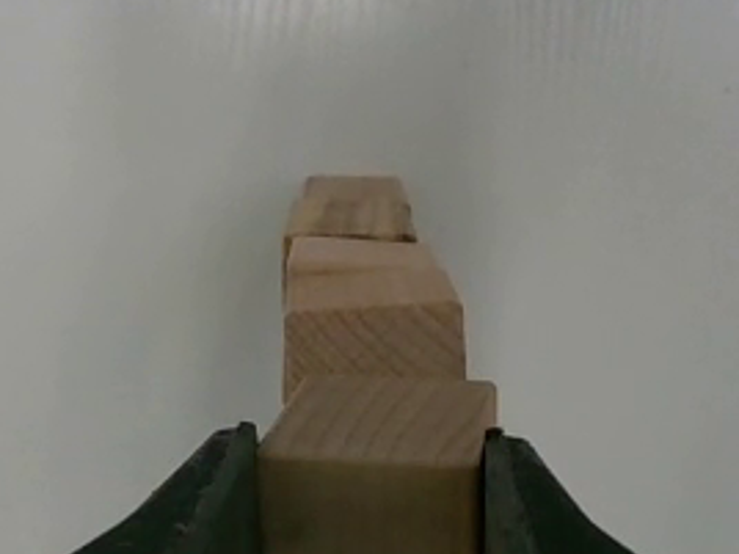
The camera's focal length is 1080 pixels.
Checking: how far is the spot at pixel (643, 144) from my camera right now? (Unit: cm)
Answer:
35.1 cm.
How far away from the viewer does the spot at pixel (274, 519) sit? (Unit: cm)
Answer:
14.0 cm.
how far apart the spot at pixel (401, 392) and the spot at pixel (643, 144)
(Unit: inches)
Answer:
8.6 in.
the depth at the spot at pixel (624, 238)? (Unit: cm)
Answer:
35.8 cm.
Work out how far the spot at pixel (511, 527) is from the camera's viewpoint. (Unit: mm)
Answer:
107 mm.
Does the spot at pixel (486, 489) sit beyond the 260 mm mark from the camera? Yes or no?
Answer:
No.
